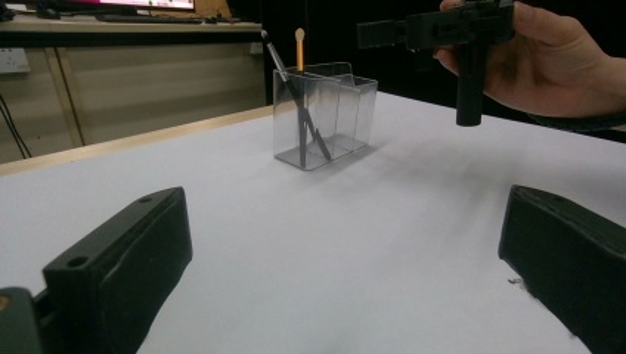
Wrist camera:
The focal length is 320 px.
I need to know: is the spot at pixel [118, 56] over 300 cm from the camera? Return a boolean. False
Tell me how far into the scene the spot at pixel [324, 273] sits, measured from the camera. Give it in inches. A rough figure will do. 9 in
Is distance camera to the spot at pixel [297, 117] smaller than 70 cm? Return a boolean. True
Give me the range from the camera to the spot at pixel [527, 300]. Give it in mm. 208 mm
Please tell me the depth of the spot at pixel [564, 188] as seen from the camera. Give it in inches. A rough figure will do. 14 in
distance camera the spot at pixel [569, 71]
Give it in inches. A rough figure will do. 11 in
